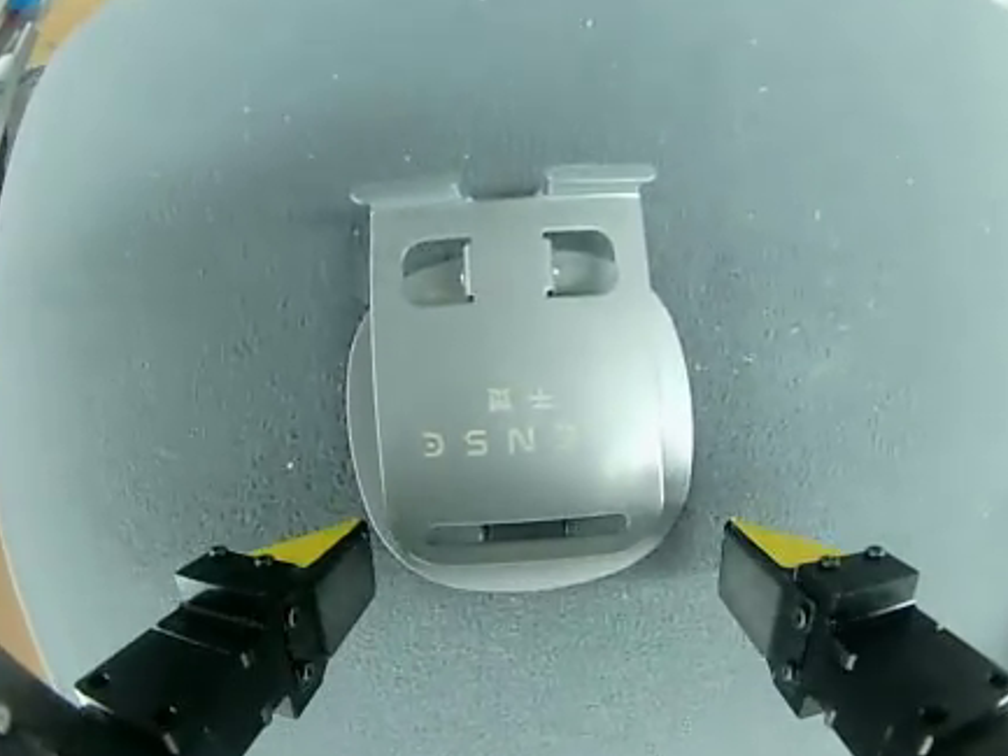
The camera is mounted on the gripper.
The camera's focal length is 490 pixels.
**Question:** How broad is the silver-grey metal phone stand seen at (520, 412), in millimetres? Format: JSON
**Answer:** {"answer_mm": 85}

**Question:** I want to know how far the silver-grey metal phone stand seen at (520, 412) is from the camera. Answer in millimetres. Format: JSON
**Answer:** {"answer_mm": 99}

